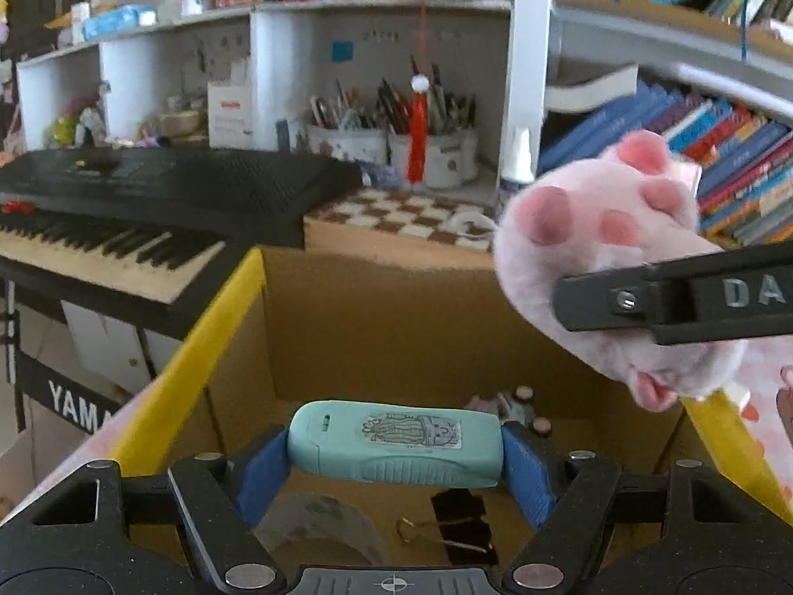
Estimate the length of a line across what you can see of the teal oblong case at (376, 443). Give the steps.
Real size: about 5.9 cm
Edges: (287, 436), (504, 453)
Size in pixels = sqrt((504 - 287)^2 + (453 - 436)^2) = 218 px
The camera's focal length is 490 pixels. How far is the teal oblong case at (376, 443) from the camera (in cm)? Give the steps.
Distance = focal length * real size / size in pixels = 490 * 5.9 / 218 = 13.3 cm
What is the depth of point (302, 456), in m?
0.128
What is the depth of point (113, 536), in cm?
6.3
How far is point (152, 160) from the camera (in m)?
0.697
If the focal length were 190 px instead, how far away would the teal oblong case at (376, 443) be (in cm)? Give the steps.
Distance = focal length * real size / size in pixels = 190 * 5.9 / 218 = 5.1 cm
